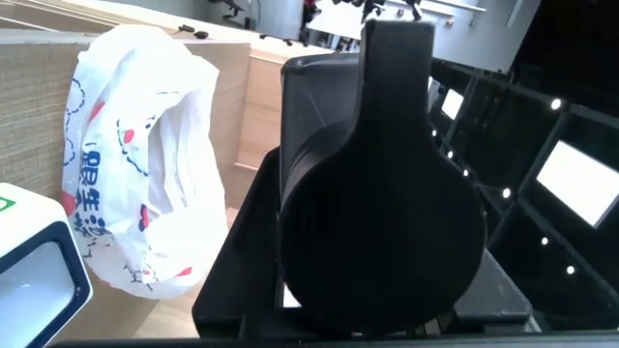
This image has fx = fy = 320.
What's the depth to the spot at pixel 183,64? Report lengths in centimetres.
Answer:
35.7
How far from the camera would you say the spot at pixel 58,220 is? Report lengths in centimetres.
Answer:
24.0
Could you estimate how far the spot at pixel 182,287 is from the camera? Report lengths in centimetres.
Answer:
40.7
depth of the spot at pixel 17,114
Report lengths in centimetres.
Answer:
24.4
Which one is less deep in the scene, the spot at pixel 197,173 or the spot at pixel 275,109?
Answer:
spot at pixel 197,173
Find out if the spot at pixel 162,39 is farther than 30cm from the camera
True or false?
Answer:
true
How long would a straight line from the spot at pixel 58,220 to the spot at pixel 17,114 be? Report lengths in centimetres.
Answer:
8.9
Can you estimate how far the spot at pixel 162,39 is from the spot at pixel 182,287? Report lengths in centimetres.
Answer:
30.4
